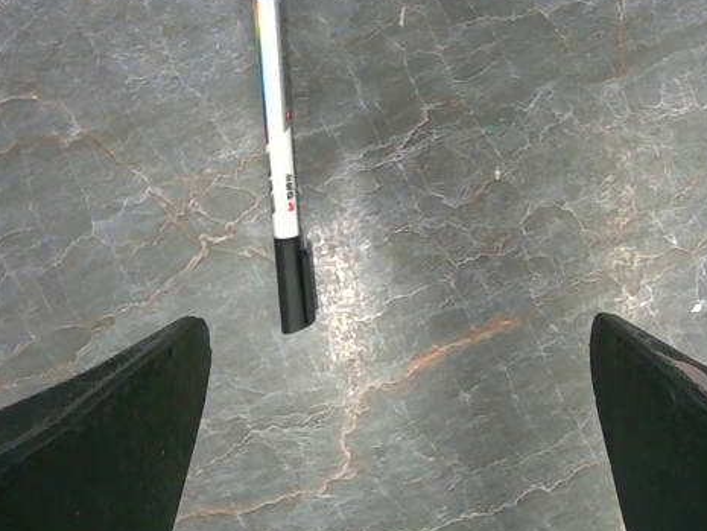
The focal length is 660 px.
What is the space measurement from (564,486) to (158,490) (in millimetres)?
233

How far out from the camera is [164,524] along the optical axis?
0.414 ft

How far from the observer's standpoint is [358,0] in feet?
0.818

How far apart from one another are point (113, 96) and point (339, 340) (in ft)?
0.443

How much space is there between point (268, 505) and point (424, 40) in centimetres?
22.0

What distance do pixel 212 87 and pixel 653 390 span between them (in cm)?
20.8

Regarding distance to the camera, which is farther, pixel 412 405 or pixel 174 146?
pixel 412 405

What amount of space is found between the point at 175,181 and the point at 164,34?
0.189ft

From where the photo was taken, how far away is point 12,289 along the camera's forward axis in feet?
0.955

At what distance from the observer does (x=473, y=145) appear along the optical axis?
0.262 m

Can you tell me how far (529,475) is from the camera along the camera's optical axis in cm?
30.2

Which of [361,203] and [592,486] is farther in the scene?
[592,486]

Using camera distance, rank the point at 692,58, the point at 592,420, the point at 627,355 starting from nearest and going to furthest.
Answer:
the point at 627,355
the point at 692,58
the point at 592,420

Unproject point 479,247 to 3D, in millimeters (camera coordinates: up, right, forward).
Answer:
(8, 53, 273)

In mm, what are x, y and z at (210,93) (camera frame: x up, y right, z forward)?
(68, -56, 263)

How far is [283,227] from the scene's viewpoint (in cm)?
26.7

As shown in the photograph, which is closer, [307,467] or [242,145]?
[242,145]

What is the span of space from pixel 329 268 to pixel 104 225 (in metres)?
0.095

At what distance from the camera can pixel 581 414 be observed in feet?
0.958

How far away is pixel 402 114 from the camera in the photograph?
26.0cm

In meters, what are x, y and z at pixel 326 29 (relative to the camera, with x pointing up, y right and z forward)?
(0.091, -0.010, 0.253)

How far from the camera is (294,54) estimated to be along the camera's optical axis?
0.257 metres

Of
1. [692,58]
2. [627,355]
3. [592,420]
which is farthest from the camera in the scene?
[592,420]
